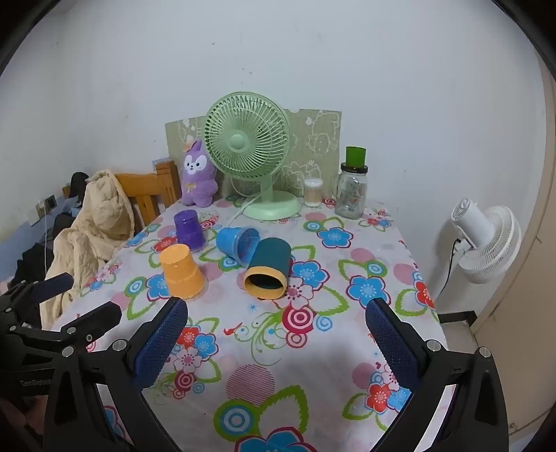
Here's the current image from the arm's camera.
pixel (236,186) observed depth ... 71.9 cm
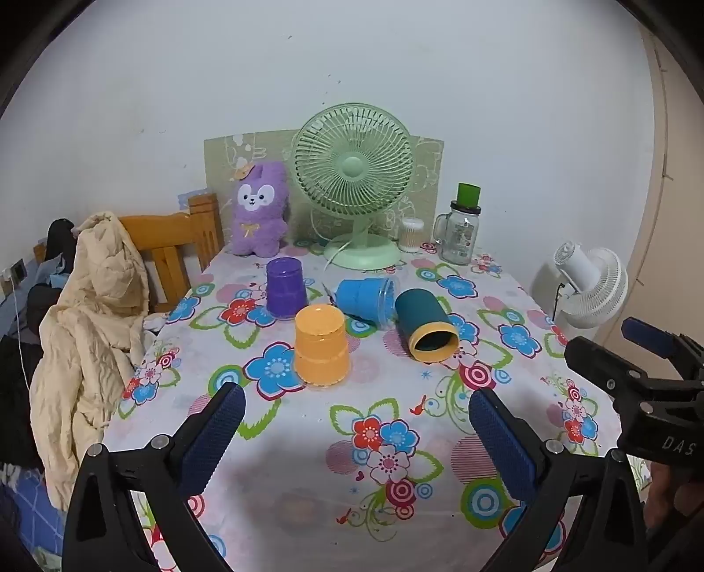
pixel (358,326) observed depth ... 40.1 cm
